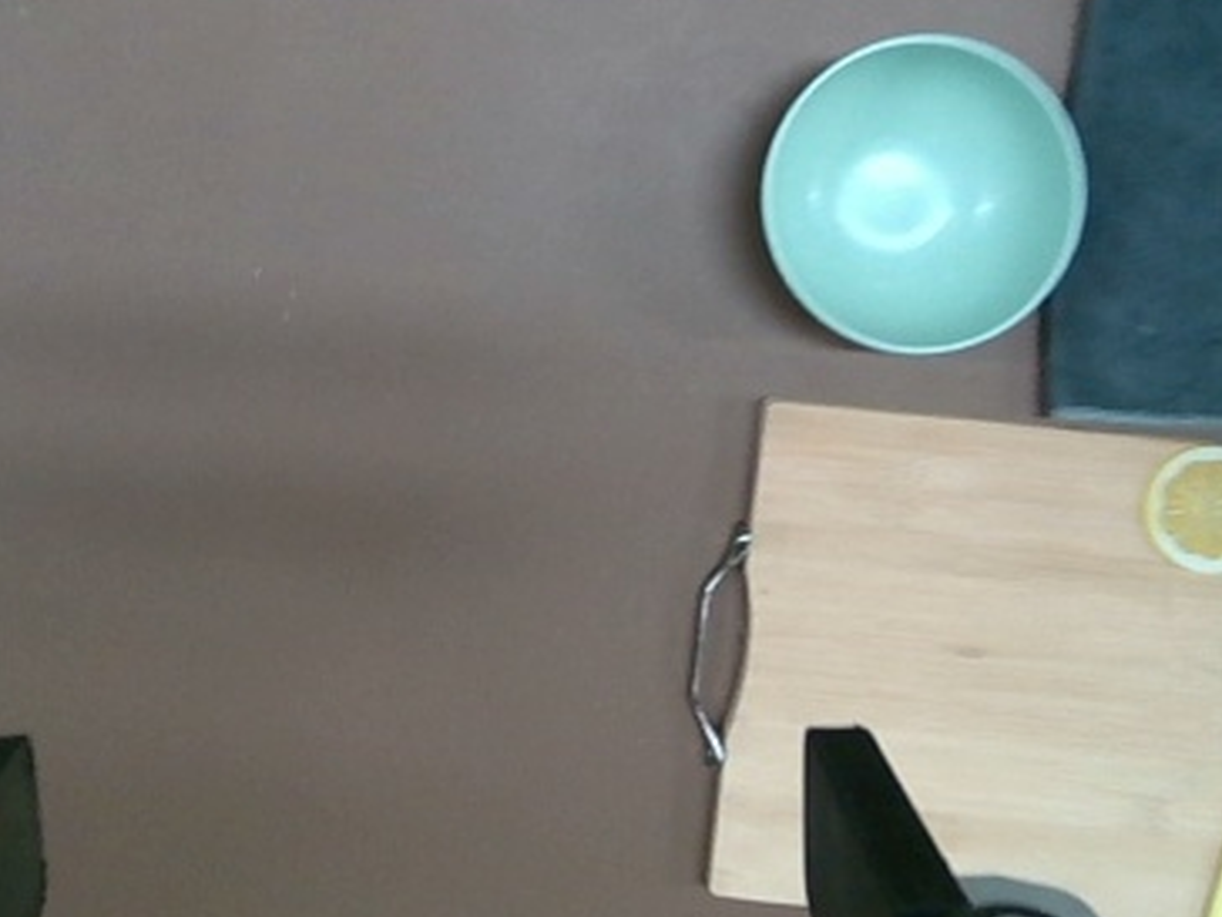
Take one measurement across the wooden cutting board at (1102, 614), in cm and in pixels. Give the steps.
Real span ≈ 21.5 cm
Opposite edges: (1072, 892), (1123, 434)
Span in pixels = sqrt((1123 - 1072)^2 + (892 - 434)^2) = 461 px
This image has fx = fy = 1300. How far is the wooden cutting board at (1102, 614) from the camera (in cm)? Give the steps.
Depth = focal length * real span / span in pixels = 1300 * 21.5 / 461 = 60.6 cm
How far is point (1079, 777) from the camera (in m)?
0.597
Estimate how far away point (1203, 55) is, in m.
0.584
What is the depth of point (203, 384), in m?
0.611
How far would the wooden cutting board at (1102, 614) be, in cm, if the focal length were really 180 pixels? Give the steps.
Depth = focal length * real span / span in pixels = 180 * 21.5 / 461 = 8.4 cm
